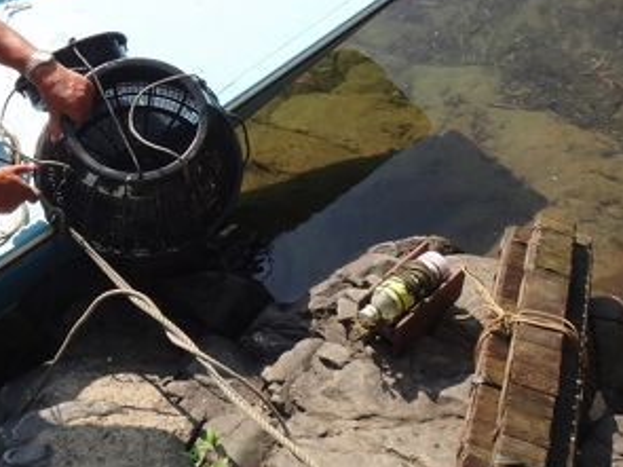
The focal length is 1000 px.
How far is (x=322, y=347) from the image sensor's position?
3993 mm

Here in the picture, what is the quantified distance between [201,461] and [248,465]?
0.57 feet

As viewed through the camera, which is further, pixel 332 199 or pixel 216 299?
pixel 332 199

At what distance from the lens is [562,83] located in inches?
234

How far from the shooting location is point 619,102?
5842 mm

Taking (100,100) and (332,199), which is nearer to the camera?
(100,100)

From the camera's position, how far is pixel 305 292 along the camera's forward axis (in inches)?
191

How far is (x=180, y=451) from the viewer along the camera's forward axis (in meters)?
3.60

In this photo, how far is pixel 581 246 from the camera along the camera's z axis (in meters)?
4.01

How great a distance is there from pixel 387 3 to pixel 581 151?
1347 mm

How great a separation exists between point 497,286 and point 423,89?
2376mm

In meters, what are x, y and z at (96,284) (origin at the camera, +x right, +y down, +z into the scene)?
(-0.96, 0.23, 4.39)

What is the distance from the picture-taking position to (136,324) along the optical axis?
14.0ft

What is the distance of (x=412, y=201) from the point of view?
17.5ft

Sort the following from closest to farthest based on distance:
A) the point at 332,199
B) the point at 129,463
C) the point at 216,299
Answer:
the point at 129,463
the point at 216,299
the point at 332,199

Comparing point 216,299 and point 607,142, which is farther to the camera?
point 607,142

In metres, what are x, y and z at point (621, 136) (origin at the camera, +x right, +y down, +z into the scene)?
(1.65, -0.53, 5.64)

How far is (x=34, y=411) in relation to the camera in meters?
3.84

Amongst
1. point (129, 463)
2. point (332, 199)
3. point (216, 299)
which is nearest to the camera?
point (129, 463)

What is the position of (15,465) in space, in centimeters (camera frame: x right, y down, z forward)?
(-109, 86, 361)

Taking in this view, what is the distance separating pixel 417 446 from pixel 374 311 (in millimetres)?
494

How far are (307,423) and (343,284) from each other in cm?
76

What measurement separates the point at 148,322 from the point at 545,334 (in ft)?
5.47
